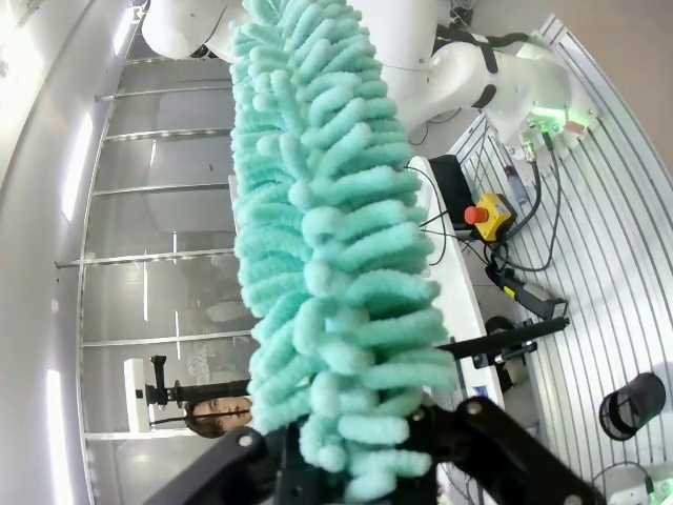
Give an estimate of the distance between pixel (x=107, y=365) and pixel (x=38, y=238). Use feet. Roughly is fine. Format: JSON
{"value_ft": 3}
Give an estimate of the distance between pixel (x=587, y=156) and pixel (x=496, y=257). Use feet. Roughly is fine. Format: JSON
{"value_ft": 1}
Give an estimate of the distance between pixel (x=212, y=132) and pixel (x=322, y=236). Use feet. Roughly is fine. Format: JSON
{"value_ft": 12}
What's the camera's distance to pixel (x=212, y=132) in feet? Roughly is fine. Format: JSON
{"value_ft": 11}
